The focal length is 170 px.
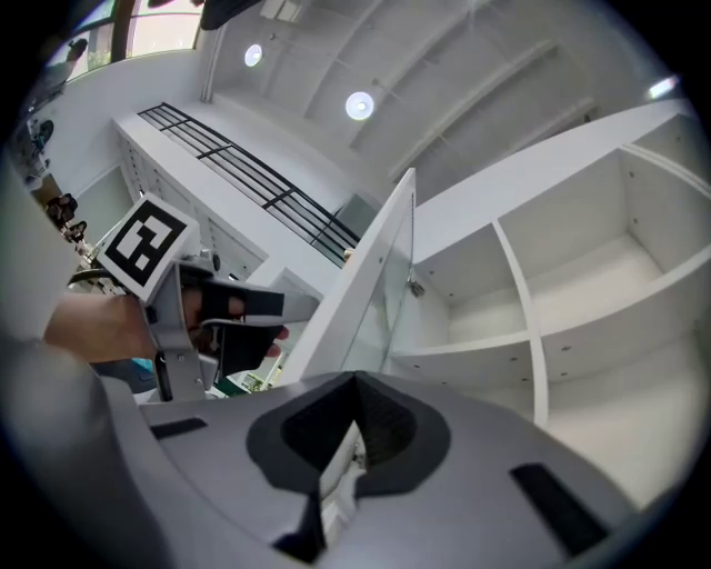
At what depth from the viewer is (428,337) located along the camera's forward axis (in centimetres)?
46.4

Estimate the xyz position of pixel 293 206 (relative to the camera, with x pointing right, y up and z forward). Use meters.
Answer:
(-0.955, 1.213, 2.303)

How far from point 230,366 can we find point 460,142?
4.61 metres

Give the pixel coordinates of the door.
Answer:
(372, 279)

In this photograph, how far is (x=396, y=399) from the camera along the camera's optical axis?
0.07 m

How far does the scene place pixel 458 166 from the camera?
2.96 metres

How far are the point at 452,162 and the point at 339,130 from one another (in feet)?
8.54

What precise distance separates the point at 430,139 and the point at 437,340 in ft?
13.74

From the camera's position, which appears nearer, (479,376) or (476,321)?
(479,376)

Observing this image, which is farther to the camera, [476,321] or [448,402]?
[476,321]

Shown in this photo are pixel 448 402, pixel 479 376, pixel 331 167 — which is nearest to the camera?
pixel 448 402

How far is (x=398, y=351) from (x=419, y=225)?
54.28 inches

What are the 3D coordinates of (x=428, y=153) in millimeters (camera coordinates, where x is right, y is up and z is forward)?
(1597, 2986, 3035)

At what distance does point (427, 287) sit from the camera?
0.54 metres

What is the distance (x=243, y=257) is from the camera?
7.274 ft

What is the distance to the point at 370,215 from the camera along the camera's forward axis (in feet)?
11.94

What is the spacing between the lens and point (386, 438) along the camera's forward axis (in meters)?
0.07

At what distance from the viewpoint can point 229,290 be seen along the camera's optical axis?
4.19 inches
